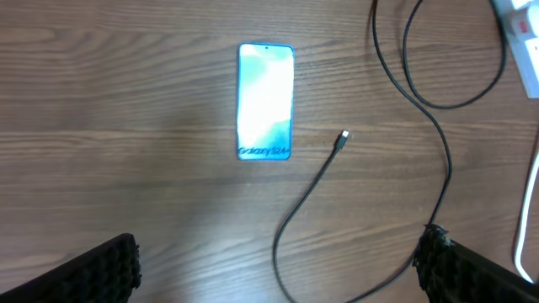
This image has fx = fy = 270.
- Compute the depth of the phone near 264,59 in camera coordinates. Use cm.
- ~36.9 cm.
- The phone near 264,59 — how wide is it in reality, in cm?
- ~7.6 cm.
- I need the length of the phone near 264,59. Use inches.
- ~6.3 in.
